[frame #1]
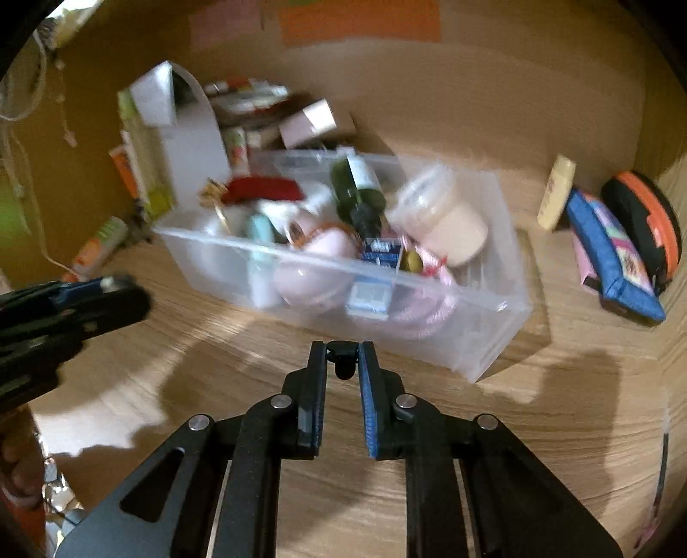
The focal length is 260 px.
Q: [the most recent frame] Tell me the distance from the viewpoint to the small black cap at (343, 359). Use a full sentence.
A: The distance from the camera to the small black cap at (343, 359) is 117 mm.
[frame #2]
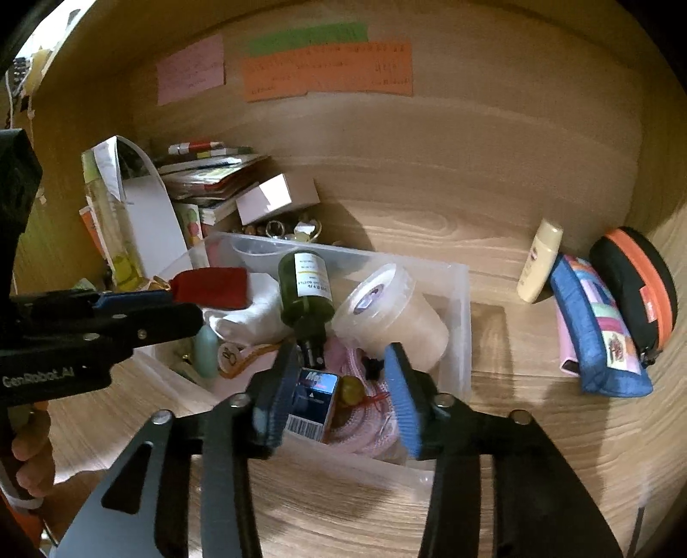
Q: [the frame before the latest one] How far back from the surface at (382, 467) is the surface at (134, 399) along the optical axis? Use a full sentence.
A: The depth gap between the surface at (382, 467) and the farther surface at (134, 399) is 25 mm.
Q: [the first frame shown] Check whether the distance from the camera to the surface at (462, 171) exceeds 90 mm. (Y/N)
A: Y.
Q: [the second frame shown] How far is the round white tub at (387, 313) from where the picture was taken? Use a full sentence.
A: Looking through the camera, the round white tub at (387, 313) is about 152 mm away.
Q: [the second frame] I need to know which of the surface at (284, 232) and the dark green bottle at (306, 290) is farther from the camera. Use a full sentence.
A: Out of the surface at (284, 232) and the dark green bottle at (306, 290), the one further from the camera is the surface at (284, 232).
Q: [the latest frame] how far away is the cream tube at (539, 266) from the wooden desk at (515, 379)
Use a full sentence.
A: Between the wooden desk at (515, 379) and the cream tube at (539, 266), the distance is 131 mm.
